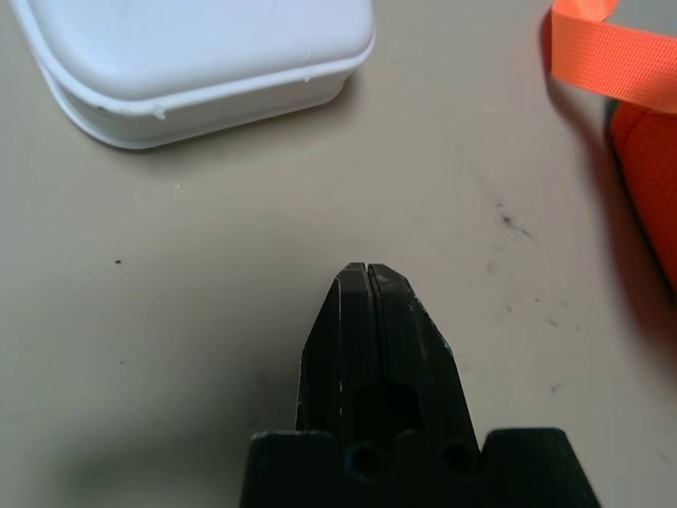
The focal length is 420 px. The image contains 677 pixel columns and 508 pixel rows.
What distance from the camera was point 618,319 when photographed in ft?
0.63

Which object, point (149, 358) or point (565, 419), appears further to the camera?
point (565, 419)

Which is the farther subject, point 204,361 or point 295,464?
point 204,361

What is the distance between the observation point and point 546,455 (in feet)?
0.20

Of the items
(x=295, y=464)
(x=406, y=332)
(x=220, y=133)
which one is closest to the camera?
(x=295, y=464)

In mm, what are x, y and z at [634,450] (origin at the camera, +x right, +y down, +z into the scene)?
(132, 86, 181)

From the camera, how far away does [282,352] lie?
125mm

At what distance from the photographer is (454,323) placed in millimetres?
153

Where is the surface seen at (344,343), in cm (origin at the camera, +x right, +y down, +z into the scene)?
(0.3, 1.9, 8.9)

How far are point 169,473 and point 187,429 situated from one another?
0.01 metres

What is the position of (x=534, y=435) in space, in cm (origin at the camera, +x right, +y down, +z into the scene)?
(3.2, 2.9, 6.6)

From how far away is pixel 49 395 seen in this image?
3.90 inches

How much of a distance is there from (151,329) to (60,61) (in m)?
0.07

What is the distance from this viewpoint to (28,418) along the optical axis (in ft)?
0.32

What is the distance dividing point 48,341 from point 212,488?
56mm

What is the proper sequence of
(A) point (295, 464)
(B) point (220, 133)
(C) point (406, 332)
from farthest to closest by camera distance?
(B) point (220, 133), (C) point (406, 332), (A) point (295, 464)

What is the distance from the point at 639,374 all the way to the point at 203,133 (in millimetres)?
214

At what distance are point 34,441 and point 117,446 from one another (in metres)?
0.02

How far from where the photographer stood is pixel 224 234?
0.404 ft

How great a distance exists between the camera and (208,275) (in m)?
0.12

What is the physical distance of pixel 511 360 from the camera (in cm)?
16.1

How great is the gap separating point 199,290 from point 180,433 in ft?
0.12
